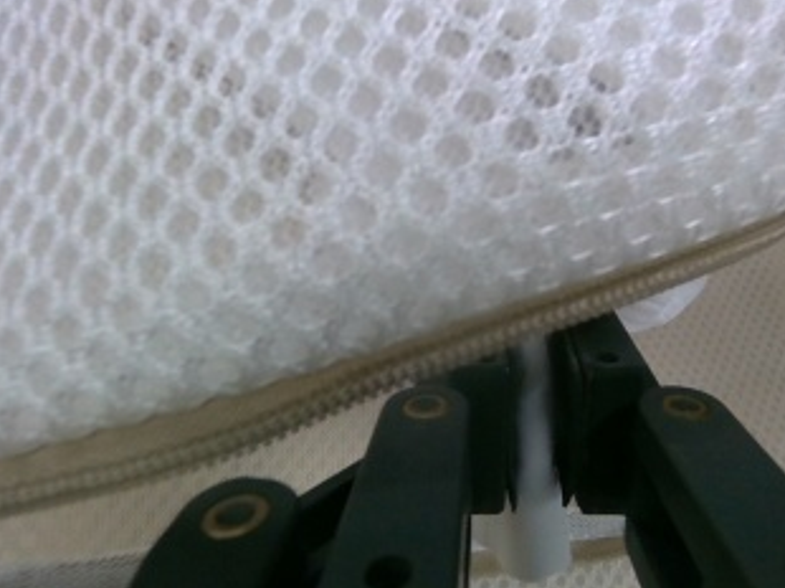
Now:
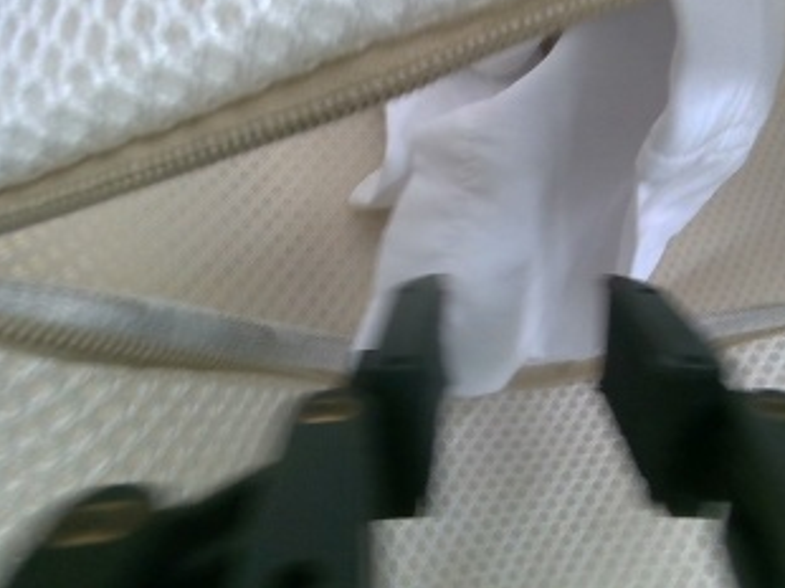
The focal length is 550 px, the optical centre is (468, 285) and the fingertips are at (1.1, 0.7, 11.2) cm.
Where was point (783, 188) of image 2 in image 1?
[731, 361]
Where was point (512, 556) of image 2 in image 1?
out of view
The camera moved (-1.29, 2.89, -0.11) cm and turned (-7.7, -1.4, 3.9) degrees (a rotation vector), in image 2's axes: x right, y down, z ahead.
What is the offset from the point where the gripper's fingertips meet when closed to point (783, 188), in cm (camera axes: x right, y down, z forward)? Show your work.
Same point in image 1: (731, 361)
Lens distortion: small
Without the rotation = (731, 361) rotated by (7.7, 1.4, -3.9) degrees = (748, 269)
Shift in y = 269 - 188 = 81 px
Pixels from centre = 269 - 285 = -16 px
Depth = (focal length · move down - pixels from centre · move ahead) / shift = (550 · 2.89 - (-16) · (-0.11)) / 81 = (1589.5 - 1.76) / 81 = 1587.74 / 81 = 19.6 cm
Right of the camera = (x - centre x) · depth / focal length = (783 - 468) · 19.6 / 550 = 11.2 cm
Down from the camera = (y - centre y) · depth / focal length = (188 - 285) · 19.6 / 550 = -3.5 cm
From the fingertips = (right, down, depth) - fingertips = (11.2, -3.5, 19.6) - (1.1, 0.7, 11.2) = (10.1, -4.2, 8.4) cm
Would closing now pinch that exact spot? no
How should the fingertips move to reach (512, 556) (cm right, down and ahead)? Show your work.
Same point in image 1: out of view, so can't triangulate
Depth ≈ 14.2 cm
Right of the camera = (x - centre x) · depth / focal length = (512 - 468) · 14.2 / 550 = 1.1 cm
Down from the camera = (y - centre y) · depth / focal length = (556 - 285) · 14.2 / 550 = 7.0 cm
From the fingertips = (right, down, depth) - fingertips = (1.1, 7.0, 14.2) - (1.1, 0.7, 11.2) = (0.0, 6.3, 3.0) cm
Would closing now pinch that exact spot? no
